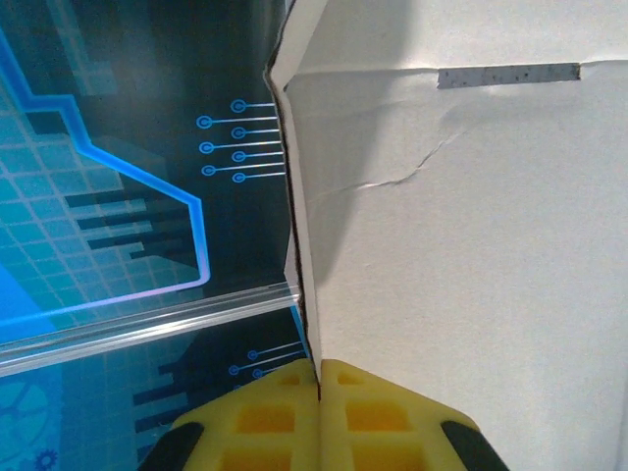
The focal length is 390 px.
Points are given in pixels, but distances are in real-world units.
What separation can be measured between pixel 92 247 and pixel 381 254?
0.53 meters

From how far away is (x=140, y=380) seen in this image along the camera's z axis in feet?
2.17

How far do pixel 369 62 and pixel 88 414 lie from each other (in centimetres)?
72.0

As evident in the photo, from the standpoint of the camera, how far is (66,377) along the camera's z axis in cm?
64.7

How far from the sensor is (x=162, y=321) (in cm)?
70.3

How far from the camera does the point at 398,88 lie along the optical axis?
0.389 ft

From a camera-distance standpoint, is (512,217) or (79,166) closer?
(512,217)

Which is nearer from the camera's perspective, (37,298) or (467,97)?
(467,97)

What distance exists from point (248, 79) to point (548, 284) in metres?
0.36

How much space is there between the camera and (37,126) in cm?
37.9

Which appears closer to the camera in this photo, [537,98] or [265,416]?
[265,416]

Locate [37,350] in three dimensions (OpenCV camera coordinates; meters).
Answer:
(-0.466, 0.187, 0.638)

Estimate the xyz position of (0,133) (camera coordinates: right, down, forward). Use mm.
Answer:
(-309, -104, 373)

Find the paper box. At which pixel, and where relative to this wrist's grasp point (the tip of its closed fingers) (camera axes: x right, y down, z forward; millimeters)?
[461, 255], offset (50, -29, 41)

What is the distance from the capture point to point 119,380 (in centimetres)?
65.7

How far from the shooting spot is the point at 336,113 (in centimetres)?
11.4

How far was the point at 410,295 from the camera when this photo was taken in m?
0.13
